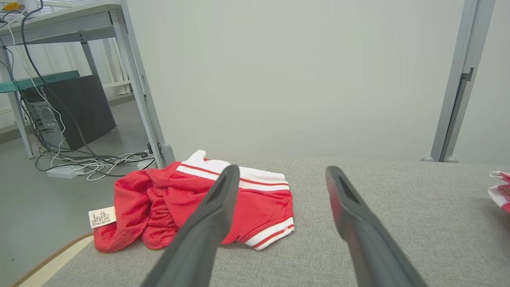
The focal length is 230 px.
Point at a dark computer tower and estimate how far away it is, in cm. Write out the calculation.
Pixel: (79, 93)
Edges: (58, 81), (81, 147)
Apparent span = √((81 − 58)² + (147 − 81)²) = 70 px
True span ≈ 43.4 cm
Depth = focal length × true span / apparent span = 230 × 43.4 / 70 = 142.6 cm
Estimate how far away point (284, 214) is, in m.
0.278
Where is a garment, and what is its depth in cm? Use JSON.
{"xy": [159, 194], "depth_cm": 29.0}
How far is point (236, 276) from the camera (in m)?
0.222
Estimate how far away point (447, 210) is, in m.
0.281
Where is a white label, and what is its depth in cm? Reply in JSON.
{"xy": [102, 217], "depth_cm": 29.7}
